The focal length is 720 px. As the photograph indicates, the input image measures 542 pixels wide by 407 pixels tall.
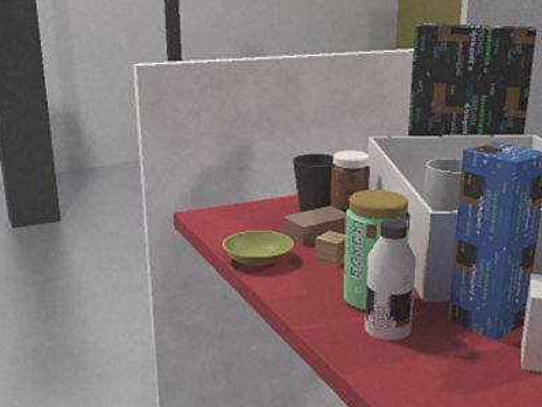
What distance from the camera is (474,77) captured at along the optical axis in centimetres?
127.8

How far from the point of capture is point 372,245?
856 mm

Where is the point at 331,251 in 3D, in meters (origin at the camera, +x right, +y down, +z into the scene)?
(0.086, 0.069, 1.022)

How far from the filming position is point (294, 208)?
4.160ft

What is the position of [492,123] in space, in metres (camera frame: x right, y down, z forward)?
(0.399, -0.143, 1.294)

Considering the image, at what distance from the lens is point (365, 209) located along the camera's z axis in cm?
85.0

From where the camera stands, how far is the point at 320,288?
95.5 cm

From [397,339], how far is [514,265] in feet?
0.510

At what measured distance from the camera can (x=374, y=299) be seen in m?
0.818

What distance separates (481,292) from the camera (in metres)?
0.820

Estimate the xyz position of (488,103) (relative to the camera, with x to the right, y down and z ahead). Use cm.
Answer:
(38.8, -17.9, 128.5)

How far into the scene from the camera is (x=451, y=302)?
858 mm

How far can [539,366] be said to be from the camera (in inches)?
29.62
